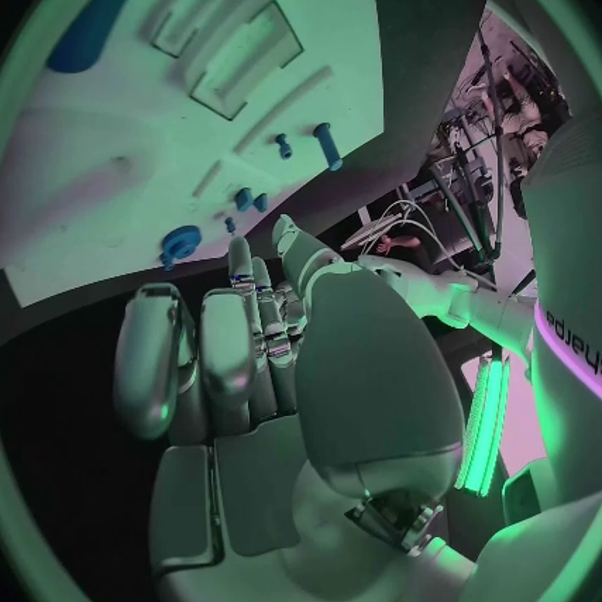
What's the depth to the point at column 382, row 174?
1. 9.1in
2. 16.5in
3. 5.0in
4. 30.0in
2
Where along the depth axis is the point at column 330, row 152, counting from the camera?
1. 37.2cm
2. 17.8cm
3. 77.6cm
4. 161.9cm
2
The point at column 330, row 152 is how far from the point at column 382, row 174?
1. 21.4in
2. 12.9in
2
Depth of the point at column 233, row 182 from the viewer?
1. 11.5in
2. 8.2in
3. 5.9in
2
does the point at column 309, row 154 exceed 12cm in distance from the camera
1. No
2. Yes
2
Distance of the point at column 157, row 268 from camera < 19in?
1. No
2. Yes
2
